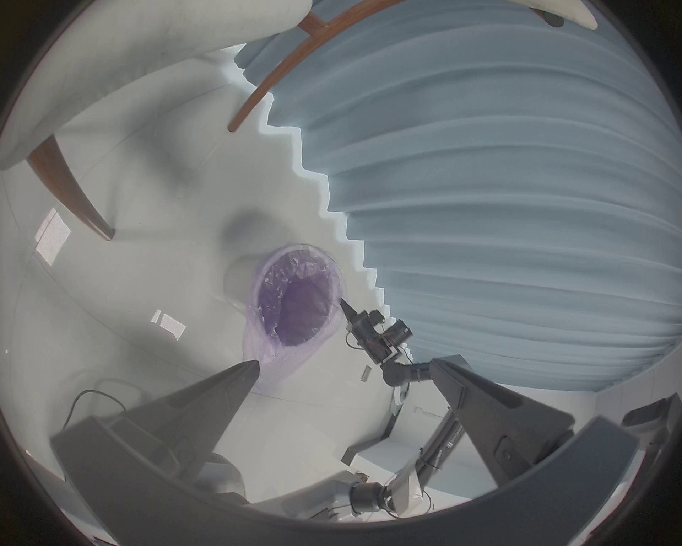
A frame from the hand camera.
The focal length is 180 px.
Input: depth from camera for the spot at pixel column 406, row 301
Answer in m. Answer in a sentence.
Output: The depth of the spot at pixel column 406, row 301 is 1.120 m.
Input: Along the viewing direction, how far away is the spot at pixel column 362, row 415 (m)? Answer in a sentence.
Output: The depth of the spot at pixel column 362, row 415 is 1.252 m.
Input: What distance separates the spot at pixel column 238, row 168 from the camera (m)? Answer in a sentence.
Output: From the lens, the spot at pixel column 238, row 168 is about 0.447 m away.
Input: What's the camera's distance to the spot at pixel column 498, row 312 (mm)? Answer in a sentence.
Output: The z-distance from the camera to the spot at pixel column 498, row 312 is 790 mm.
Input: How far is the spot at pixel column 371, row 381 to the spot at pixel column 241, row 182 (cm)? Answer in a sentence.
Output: In the real scene, the spot at pixel column 371, row 381 and the spot at pixel column 241, row 182 are separated by 147.9 cm, point to point.
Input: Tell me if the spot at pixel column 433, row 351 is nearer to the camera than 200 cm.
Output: yes
